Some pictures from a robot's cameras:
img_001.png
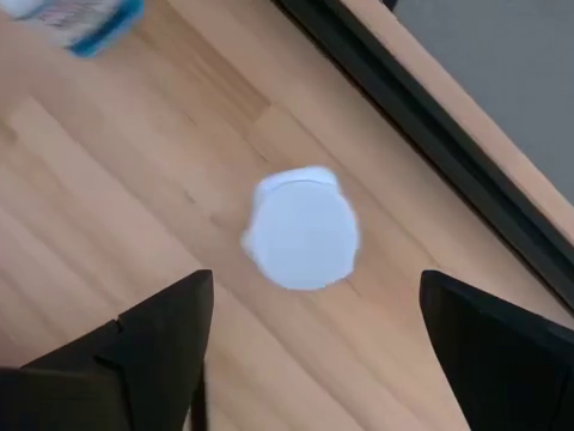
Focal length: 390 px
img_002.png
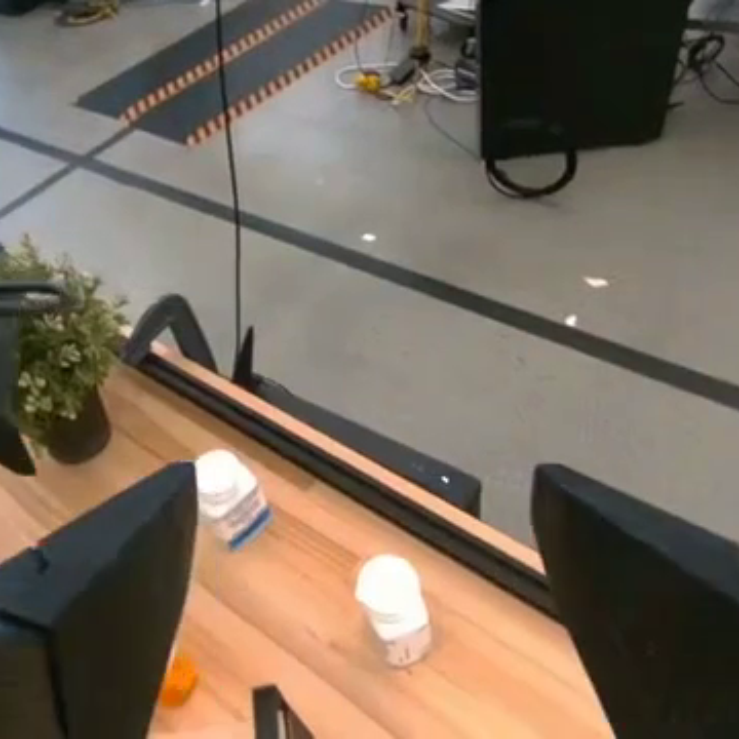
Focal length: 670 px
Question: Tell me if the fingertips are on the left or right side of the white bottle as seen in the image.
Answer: right

